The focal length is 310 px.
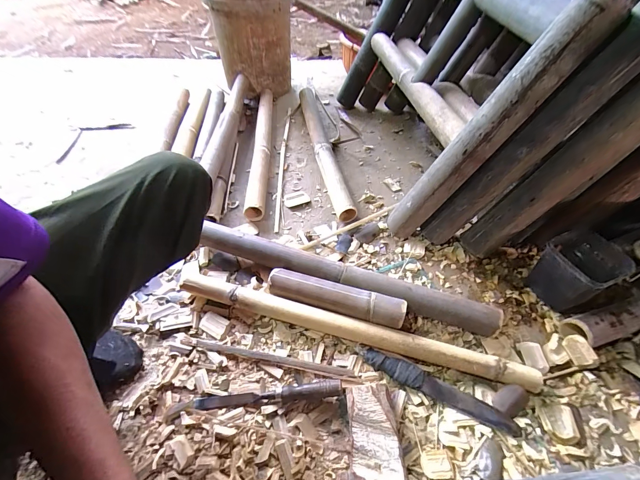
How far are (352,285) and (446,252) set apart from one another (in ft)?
0.848

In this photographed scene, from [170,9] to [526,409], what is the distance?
2.786 metres

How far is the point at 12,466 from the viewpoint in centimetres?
27.4

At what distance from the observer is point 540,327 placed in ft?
1.967

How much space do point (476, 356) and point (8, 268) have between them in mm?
616

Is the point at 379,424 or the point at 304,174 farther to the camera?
the point at 304,174

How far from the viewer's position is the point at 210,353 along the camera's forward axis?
55.5 cm

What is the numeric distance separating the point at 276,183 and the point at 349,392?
22.64 inches

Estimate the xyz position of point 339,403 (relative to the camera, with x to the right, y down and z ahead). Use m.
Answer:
(0.032, 0.275, 0.512)

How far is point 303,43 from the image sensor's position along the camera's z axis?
191.6 cm

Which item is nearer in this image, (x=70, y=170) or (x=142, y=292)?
(x=142, y=292)

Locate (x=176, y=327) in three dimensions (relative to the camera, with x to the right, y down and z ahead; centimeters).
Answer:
(-27.3, 16.6, 58.1)

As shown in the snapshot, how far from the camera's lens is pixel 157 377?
0.529 metres

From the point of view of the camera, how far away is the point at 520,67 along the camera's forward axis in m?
0.488

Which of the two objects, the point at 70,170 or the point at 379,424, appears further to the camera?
the point at 70,170

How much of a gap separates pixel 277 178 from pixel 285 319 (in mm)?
448

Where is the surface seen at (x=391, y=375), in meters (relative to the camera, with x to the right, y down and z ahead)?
(0.124, 0.235, 0.530)

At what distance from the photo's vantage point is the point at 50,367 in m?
0.266

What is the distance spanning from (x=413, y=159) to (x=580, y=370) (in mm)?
642

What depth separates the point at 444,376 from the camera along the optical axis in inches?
21.21

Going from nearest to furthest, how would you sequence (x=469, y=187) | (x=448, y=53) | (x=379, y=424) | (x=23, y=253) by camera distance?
(x=23, y=253) < (x=379, y=424) < (x=469, y=187) < (x=448, y=53)

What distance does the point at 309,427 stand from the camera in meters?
0.488

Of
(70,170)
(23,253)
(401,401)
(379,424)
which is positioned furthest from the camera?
(70,170)
